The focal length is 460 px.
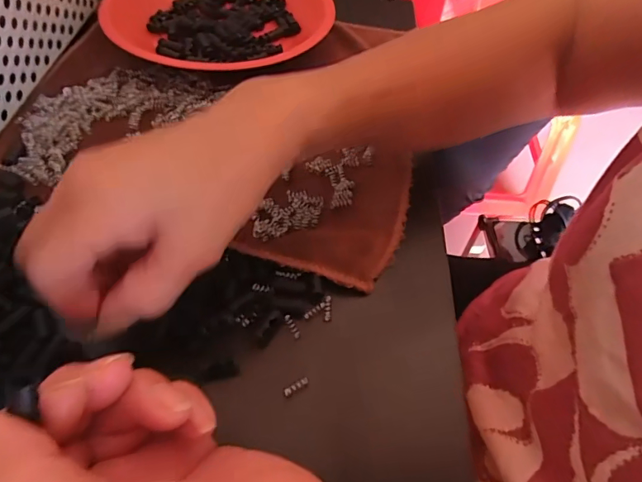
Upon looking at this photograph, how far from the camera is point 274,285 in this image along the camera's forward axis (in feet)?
0.88

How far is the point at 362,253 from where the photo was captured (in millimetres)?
279

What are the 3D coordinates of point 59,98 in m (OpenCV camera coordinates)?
(-0.201, -0.109, 0.346)

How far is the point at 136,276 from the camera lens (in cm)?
20.2

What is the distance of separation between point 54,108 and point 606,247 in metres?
0.37

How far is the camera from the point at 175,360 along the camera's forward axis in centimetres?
24.3

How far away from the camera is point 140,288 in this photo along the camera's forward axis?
0.20 m

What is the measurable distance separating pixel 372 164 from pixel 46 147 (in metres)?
0.23

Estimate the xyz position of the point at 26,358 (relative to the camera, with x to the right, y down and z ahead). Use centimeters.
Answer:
(-14.6, 5.7, 23.3)

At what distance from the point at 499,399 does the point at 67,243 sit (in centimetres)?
27.7

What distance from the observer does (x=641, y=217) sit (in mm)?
209

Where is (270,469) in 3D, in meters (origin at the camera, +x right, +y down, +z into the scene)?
(-0.018, 0.080, 0.170)

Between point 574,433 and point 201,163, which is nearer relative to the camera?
point 201,163

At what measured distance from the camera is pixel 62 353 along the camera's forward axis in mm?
235

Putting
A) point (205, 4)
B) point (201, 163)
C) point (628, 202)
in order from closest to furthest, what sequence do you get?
point (201, 163), point (628, 202), point (205, 4)

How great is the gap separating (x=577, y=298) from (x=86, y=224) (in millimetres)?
240

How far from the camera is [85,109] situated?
34.2 centimetres

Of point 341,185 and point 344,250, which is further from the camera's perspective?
point 341,185

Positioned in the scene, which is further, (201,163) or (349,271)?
(349,271)

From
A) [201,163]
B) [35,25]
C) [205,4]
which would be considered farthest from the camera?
[205,4]

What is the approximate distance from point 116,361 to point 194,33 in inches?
12.16

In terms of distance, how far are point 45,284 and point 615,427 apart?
0.24 m

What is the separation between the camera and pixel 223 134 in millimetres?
203
